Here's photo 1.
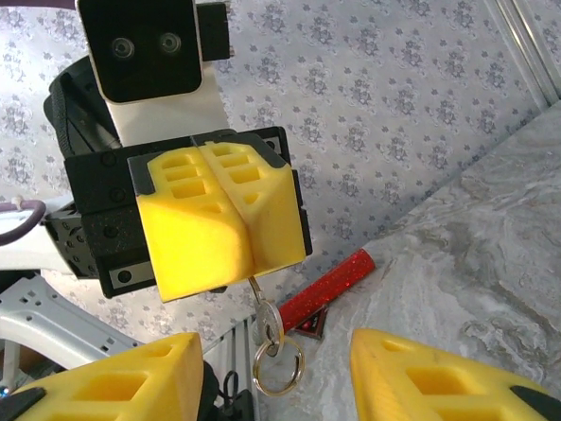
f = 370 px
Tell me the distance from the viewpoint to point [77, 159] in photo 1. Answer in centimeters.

About 14.5 centimetres.

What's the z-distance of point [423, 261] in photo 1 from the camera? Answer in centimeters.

About 54.1 centimetres.

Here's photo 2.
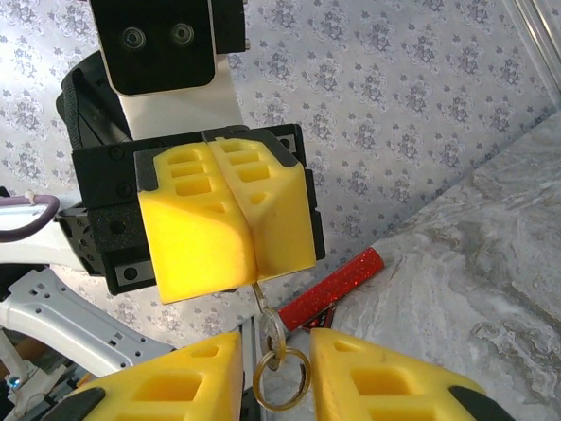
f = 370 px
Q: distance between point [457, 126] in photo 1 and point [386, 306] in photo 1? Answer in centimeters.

About 41.4 centimetres.

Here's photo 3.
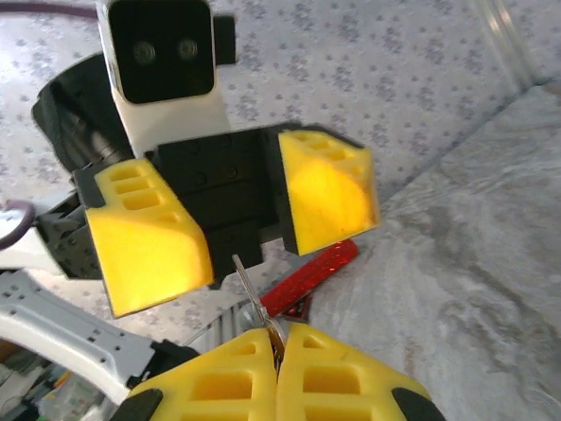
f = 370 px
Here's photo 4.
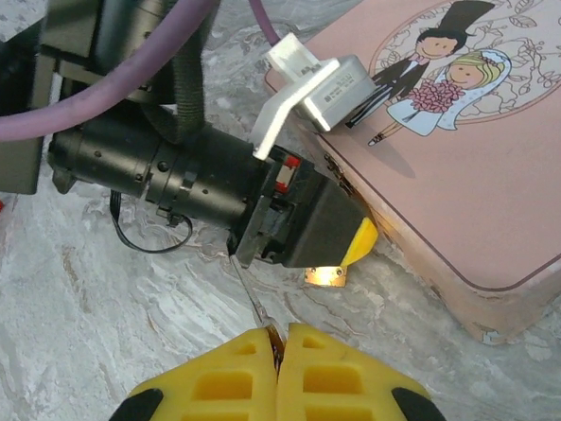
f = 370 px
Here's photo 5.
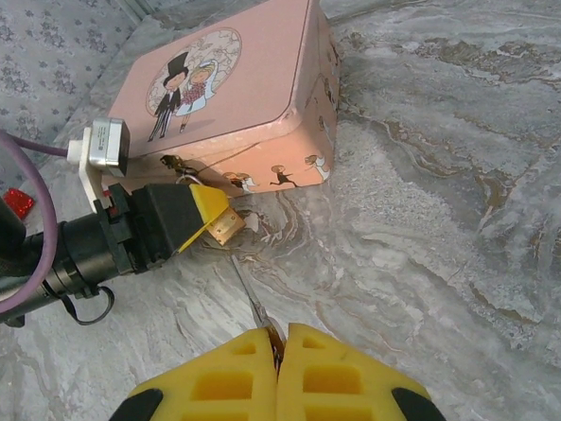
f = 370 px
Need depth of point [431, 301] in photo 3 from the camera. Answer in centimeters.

About 43.5 centimetres.

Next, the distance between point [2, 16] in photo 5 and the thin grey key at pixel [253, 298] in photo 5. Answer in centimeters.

About 69.9 centimetres.

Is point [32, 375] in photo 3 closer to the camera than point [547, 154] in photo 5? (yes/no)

No.

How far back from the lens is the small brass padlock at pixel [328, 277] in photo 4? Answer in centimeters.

About 26.4 centimetres.

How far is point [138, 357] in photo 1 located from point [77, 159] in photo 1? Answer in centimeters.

About 10.1 centimetres.

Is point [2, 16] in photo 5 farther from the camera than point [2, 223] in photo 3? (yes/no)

Yes.

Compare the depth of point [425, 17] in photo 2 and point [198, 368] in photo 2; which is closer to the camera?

Point [198, 368] in photo 2.

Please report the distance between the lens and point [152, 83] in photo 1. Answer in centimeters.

About 15.0 centimetres.

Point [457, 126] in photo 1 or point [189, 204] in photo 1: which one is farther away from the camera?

Point [457, 126] in photo 1.

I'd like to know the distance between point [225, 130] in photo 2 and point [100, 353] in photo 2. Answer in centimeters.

About 33.6 centimetres.

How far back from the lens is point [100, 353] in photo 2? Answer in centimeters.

About 37.9 centimetres.

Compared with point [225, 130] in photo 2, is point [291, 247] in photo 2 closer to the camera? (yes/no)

Yes.

